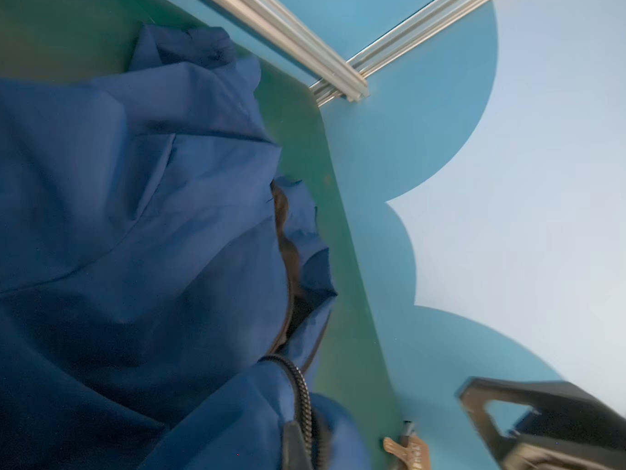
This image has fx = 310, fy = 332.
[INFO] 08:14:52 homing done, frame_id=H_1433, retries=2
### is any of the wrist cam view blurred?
Yes, the lower right

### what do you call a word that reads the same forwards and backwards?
A palindrome

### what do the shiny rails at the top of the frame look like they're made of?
Metal, probably aluminium

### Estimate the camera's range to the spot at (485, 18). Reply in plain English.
51.5 centimetres.

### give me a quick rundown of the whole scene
A crumpled dark blue fabric item with a zip lies on a green surface, filling most of the left side. Behind it is a panel in light blue and white with rounded, cloud-like edges, and silvery rails run along the top. A blurry dark part, likely the gripper, pokes in at the lower right.

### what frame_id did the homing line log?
H_1433

